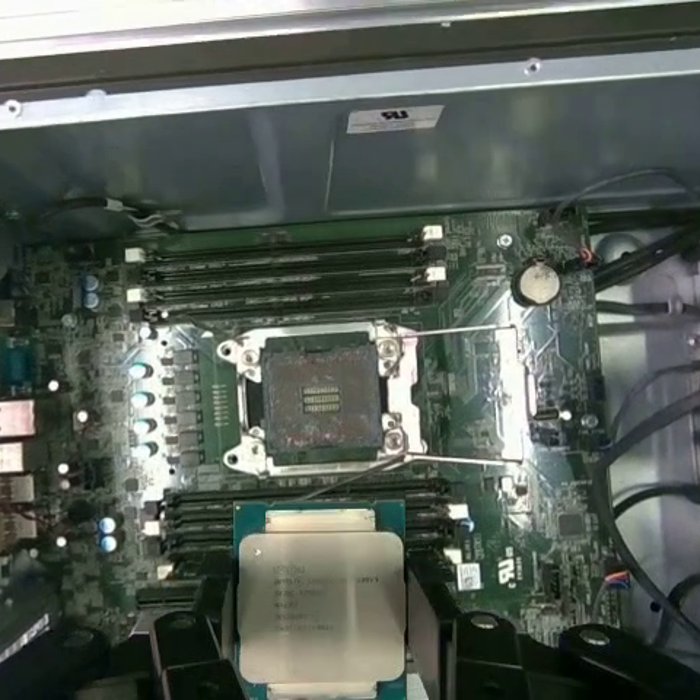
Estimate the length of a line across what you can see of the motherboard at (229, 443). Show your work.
True size ≈ 28.9 cm
Edge pixels: (24, 455), (601, 423)
Apparent size = √((601 − 24)² + (455 − 423)²) = 578 px
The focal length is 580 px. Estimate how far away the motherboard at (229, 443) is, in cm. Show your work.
Depth = focal length × true size ÷ apparent size = 580 × 28.9 ÷ 578 = 29.0 cm
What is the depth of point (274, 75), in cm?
15.3
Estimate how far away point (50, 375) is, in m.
0.304
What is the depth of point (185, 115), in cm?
15.6
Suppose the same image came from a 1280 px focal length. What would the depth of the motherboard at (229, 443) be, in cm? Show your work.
Depth = focal length × true size ÷ apparent size = 1280 × 28.9 ÷ 578 = 64.0 cm
